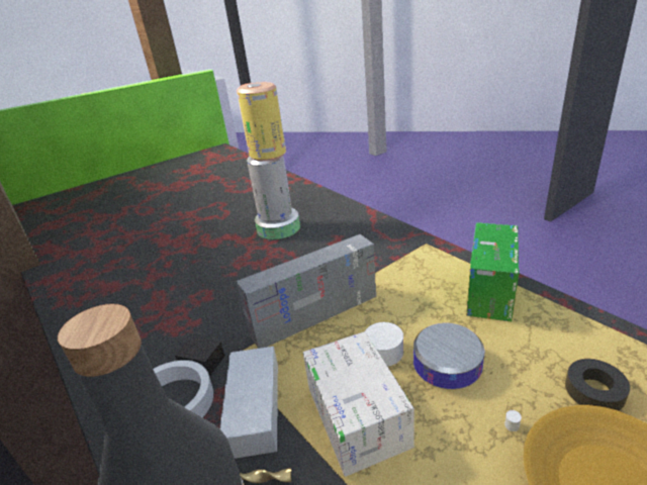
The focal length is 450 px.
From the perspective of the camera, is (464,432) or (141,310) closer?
(464,432)

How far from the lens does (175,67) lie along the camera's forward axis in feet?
4.41

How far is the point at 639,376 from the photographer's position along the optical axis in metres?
0.50

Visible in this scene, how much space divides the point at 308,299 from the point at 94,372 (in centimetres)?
42.1

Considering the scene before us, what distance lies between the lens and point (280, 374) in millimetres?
573

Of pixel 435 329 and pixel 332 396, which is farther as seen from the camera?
pixel 435 329

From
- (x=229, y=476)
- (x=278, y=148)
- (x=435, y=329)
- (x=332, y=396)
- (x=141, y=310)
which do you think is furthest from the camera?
(x=278, y=148)

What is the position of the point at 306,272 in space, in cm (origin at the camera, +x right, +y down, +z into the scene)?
(-2.1, 4.0, 59.8)

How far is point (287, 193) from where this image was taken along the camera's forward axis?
851 millimetres

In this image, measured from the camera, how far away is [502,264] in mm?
581

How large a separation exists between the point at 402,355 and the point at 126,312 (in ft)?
1.39

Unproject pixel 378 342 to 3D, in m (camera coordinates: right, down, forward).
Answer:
(0.070, 0.125, 0.561)

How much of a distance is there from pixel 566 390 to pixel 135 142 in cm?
119.6

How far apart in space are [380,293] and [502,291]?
186mm

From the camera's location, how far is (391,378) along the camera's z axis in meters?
0.47

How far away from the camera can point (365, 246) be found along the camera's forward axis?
2.077ft

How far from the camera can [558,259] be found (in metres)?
1.95

